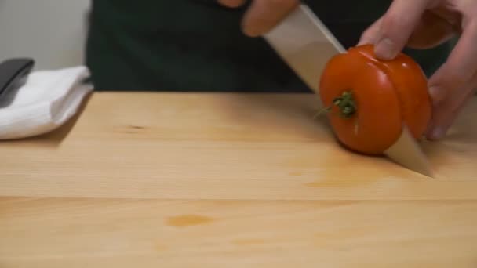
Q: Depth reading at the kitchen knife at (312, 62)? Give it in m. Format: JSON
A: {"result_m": 0.533}
